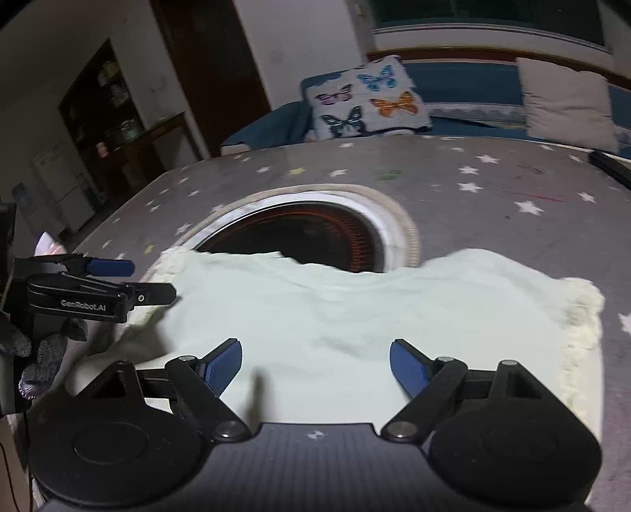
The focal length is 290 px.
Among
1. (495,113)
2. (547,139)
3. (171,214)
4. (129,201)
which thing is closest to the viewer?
(171,214)

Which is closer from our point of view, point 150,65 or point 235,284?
point 235,284

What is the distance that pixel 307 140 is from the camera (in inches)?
60.10

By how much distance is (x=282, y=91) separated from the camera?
73.35 inches

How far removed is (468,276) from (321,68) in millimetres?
2024

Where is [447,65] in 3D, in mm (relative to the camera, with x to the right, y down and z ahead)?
(738, -1162, 1206)

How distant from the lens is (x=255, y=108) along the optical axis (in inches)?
83.46

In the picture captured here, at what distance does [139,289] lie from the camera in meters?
0.199

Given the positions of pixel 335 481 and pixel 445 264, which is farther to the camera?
pixel 445 264

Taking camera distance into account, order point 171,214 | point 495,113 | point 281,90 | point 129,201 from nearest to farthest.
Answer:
point 171,214, point 129,201, point 495,113, point 281,90

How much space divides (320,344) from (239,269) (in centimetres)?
11.7

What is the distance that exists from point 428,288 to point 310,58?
6.734 feet

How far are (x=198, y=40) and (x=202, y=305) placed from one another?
2.839 m

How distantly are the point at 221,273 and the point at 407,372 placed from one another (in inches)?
8.03

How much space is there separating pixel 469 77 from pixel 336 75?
775 mm

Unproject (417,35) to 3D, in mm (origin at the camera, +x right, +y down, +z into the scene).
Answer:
(777, -1809, 1573)

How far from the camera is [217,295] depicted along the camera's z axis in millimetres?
250

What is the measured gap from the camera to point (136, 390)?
0.066 m

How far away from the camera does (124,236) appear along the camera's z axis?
0.464 m

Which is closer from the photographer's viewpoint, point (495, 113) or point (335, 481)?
point (335, 481)

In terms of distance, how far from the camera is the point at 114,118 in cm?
265.6

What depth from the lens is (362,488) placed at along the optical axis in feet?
0.132

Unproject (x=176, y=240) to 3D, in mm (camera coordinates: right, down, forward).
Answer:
(-196, -46, 379)
